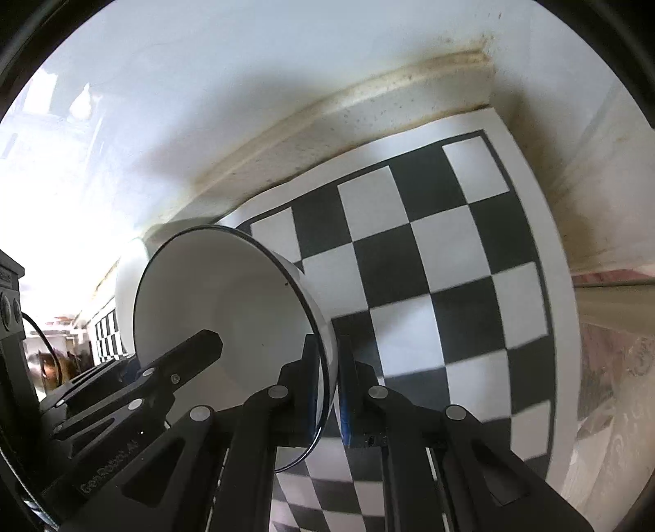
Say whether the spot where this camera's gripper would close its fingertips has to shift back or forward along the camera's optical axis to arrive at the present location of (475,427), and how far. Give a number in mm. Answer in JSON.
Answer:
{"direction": "back", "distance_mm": 73}

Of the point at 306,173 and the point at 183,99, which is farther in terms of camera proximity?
the point at 306,173

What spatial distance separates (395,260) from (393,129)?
0.302 ft

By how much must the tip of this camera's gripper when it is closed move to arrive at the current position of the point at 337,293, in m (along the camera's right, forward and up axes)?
(0.006, 0.034, 0.027)

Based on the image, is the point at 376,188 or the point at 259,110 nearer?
the point at 259,110

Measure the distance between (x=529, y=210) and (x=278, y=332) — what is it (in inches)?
6.86

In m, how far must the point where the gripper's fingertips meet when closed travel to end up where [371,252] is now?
0.065

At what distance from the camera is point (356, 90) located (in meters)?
0.112

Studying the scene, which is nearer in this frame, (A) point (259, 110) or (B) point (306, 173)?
(A) point (259, 110)

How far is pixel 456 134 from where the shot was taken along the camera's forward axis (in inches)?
5.23

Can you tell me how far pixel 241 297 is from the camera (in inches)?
5.85

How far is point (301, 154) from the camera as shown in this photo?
16.2 cm

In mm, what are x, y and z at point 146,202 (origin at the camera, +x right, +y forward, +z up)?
(-145, 159, 62)

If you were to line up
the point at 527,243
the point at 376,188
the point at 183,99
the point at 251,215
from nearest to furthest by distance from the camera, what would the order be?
the point at 183,99 < the point at 527,243 < the point at 376,188 < the point at 251,215

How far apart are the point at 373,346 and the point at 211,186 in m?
0.163

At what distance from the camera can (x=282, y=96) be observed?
0.108 meters

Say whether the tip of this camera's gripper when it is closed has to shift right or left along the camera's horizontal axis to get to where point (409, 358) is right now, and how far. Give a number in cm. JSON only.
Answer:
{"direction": "right", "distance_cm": 4.9}

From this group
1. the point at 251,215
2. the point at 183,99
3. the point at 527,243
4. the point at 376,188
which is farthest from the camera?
the point at 251,215

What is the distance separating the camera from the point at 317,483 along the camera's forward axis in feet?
0.525

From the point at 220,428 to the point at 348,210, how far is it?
0.469ft

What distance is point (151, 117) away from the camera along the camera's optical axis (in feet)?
0.293

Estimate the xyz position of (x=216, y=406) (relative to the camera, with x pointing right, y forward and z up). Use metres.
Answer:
(-0.076, 0.148, -0.089)

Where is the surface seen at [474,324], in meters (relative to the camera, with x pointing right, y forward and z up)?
(0.085, 0.126, -0.026)

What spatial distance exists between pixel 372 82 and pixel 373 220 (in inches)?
3.42

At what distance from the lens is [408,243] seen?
146 mm

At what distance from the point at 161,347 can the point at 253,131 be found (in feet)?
0.493

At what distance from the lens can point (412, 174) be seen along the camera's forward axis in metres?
0.146
